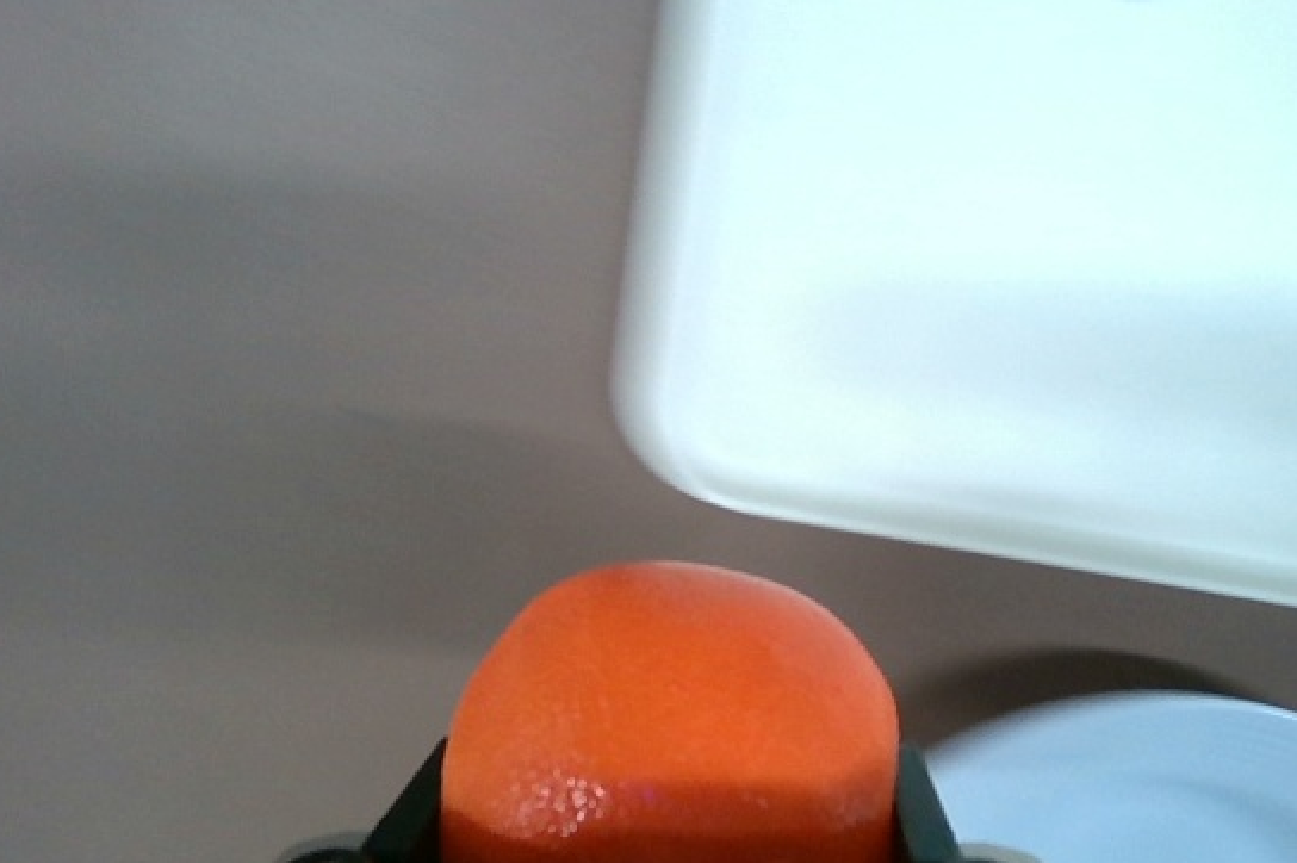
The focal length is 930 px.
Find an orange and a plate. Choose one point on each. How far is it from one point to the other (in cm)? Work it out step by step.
Orange: pixel (673, 752), depth ≈ 11.8 cm
Plate: pixel (1267, 811), depth ≈ 28.4 cm
Difference across the image ≈ 18.6 cm
Depth difference = 28.4 − 11.8 = 16.6 cm
Total distance = √(difference across the image² + depth difference²) = √(18.6² + 16.6²) = 24.9 cm
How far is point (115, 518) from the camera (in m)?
0.293
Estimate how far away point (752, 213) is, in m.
0.254
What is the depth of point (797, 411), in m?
0.268
